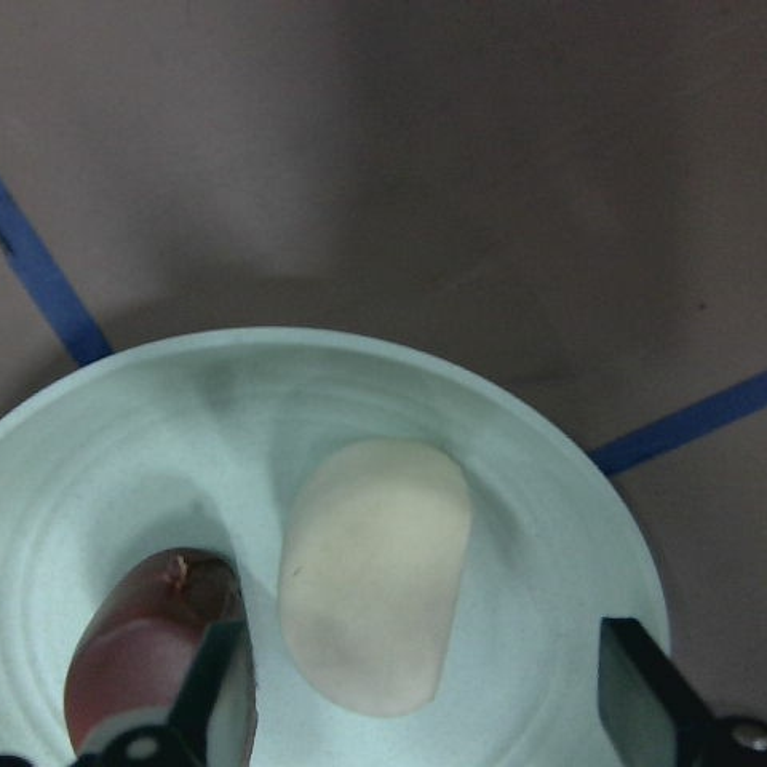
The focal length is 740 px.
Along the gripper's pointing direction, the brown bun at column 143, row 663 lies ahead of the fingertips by 0.01 meters.
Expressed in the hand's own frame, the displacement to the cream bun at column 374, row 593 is 0.01 meters left, 0.01 meters up and 0.01 meters forward.
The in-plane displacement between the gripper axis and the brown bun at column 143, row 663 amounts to 0.06 meters left and 0.01 meters down.
